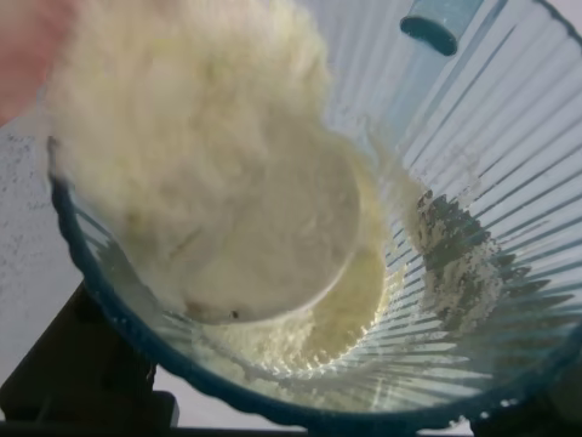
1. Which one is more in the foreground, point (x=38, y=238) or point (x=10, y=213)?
Point (x=10, y=213)
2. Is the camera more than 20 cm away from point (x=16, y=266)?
Yes
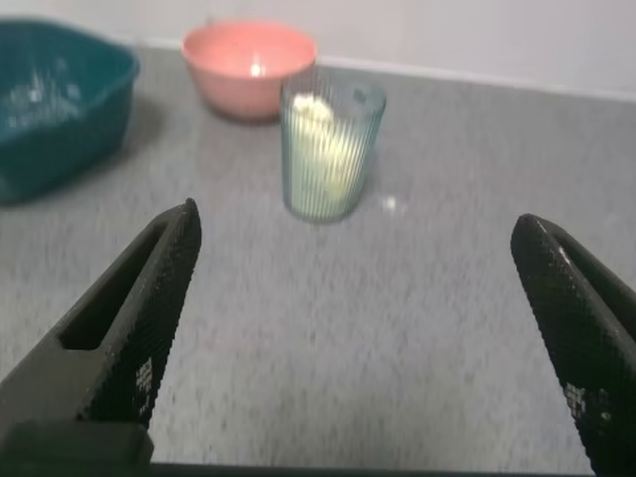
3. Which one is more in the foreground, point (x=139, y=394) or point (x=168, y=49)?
Point (x=139, y=394)
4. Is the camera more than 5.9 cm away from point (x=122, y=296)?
Yes
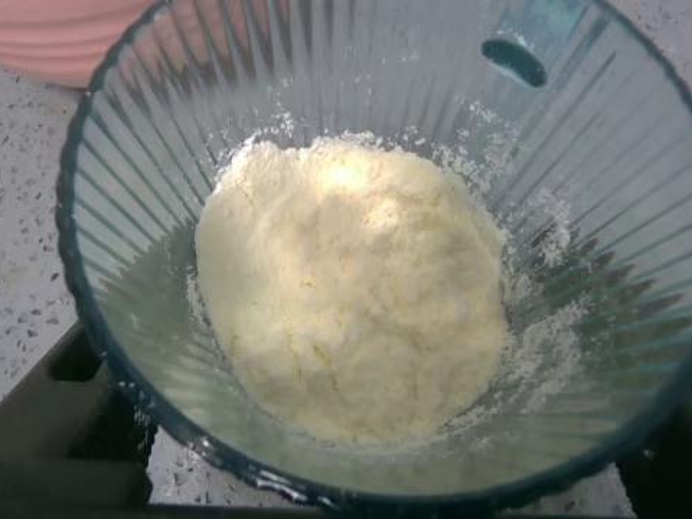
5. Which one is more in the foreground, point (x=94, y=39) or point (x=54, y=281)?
Point (x=94, y=39)
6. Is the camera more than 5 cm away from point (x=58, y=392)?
Yes
